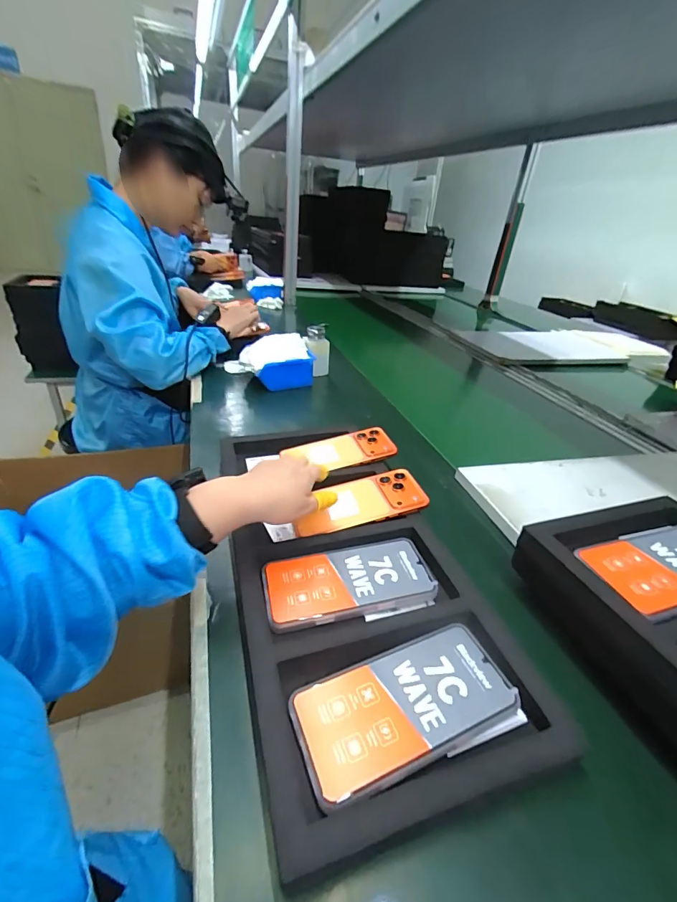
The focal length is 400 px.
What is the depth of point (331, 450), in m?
0.58
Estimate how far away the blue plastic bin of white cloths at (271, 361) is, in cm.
85.3
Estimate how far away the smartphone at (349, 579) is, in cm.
40.0
